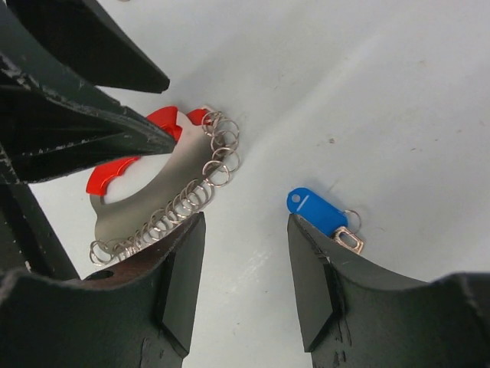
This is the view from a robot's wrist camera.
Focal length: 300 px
Query: What's the distance from my viewpoint to the blue-tagged key at (315, 210)? Answer in cm.
Result: 21.7 cm
Query: I need to line up with the blue-tagged key at (315, 210). How far sideways? Answer in cm.
Result: 5.0 cm right
